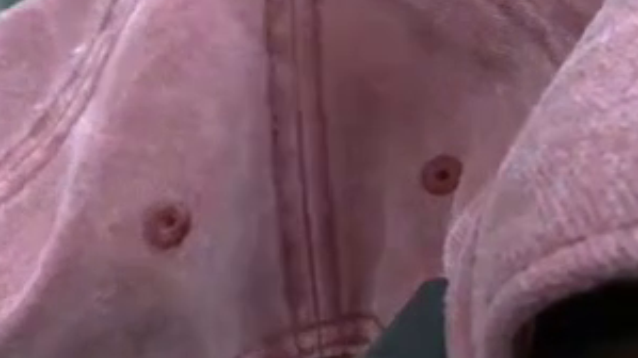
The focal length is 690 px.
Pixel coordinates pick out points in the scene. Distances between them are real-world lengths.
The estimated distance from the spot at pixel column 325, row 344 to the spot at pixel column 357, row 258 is 2.1 cm.
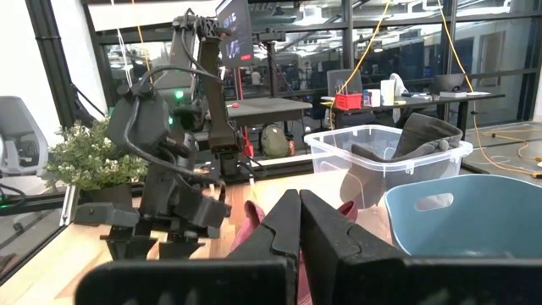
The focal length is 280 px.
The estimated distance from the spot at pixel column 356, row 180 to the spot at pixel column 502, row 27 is 495.3 cm.
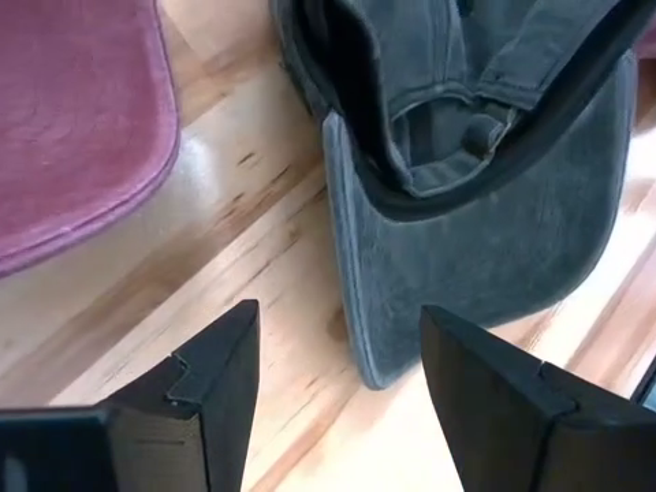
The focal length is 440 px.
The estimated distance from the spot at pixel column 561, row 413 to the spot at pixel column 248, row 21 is 16.4 cm.
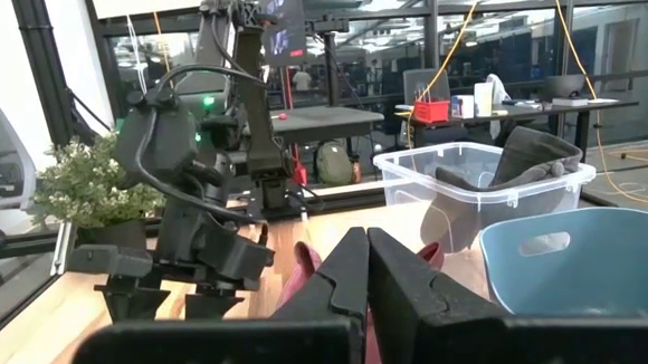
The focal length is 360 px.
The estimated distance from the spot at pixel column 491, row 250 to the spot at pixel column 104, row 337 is 36.5 cm.
